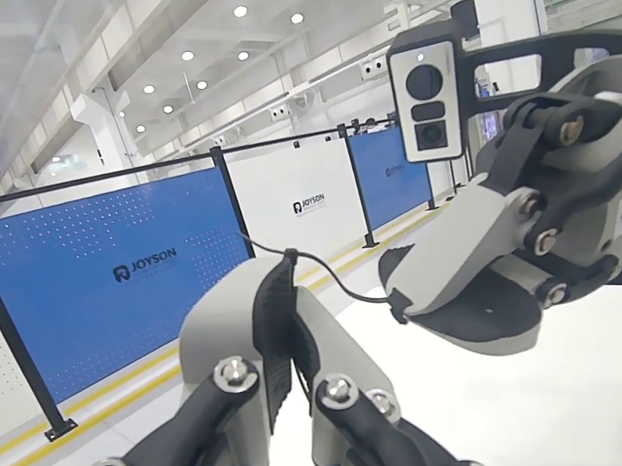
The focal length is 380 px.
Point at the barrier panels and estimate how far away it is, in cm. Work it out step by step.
Pixel: (106, 297)
Opposite edges: (11, 317), (232, 209)
Apparent size = √((232 - 11)² + (317 - 209)²) = 246 px
True size ≈ 144.5 cm
Distance = focal length × true size / apparent size = 380 × 144.5 / 246 = 223.2 cm
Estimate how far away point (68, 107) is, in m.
5.365
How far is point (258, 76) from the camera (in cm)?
560.8
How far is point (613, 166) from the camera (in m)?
0.111
